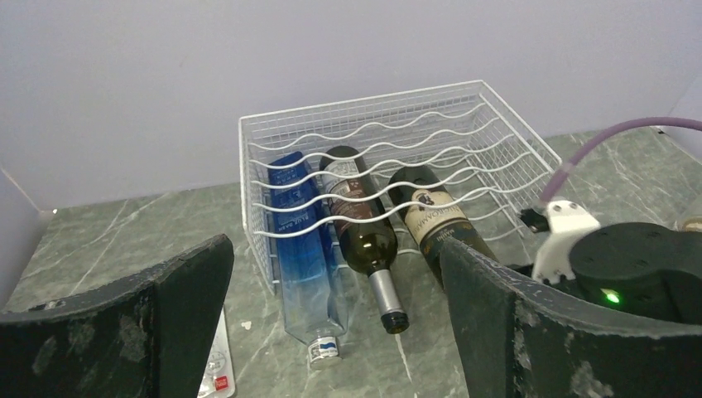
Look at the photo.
Counting sideways only, which of the cream label at (x=435, y=220) or the small white card at (x=217, y=365) sits farther from the right side of the frame? -> the small white card
If you read the photo like a line of English text, does the small white card at (x=217, y=365) come before or after the middle? -> before
In top-left-origin pixel coordinates, is the y of the cream label at (x=435, y=220) minus the y of the small white card at (x=217, y=365) negative or positive? -> negative
Suppose a hand presses on the camera-view right side of the cream label at (x=435, y=220) and shoves it sideways; will the cream label at (x=435, y=220) go toward the gripper or away from the gripper? -> toward the gripper
